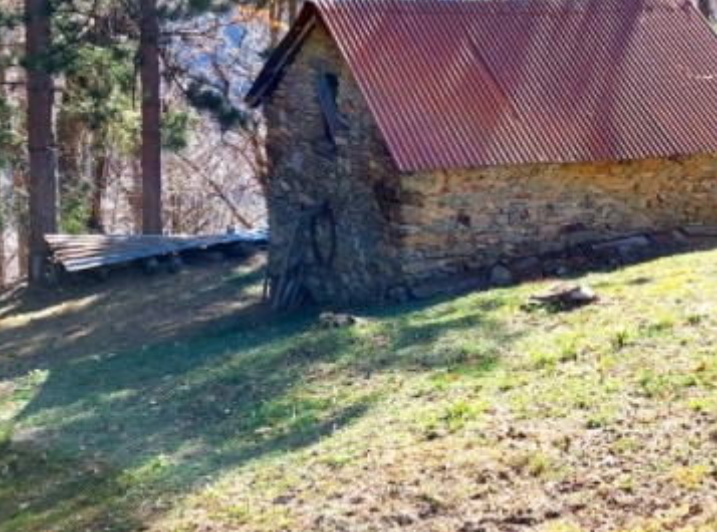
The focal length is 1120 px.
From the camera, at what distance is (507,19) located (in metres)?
13.6

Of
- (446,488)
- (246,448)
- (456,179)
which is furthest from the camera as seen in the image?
(456,179)

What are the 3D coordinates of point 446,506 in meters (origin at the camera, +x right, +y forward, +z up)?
(0.46, 5.85, -1.21)

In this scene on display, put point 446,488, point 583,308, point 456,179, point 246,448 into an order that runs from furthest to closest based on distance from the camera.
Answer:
point 456,179 → point 583,308 → point 246,448 → point 446,488

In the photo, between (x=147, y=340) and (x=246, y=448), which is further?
(x=147, y=340)

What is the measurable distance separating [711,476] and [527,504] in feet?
2.99

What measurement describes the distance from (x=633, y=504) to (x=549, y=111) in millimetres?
7702

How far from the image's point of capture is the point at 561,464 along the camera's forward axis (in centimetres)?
595

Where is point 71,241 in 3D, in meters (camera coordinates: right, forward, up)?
(-4.28, 17.30, 0.39)

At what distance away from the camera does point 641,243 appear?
12.3 metres

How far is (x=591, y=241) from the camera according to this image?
12382 mm

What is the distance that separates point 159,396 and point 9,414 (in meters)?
1.50

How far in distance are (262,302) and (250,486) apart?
24.8 feet

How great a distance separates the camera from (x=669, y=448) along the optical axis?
18.8ft

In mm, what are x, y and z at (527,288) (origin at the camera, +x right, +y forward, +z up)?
(1641, 10903, -209)

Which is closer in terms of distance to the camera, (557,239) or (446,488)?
(446,488)

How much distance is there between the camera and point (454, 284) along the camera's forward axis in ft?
39.3

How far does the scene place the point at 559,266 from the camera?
1195 cm

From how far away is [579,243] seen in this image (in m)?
12.3

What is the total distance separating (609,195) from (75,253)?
8.27 metres

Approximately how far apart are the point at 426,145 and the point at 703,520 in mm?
7251

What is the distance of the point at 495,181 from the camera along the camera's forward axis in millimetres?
12074

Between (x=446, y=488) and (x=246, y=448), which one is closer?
(x=446, y=488)
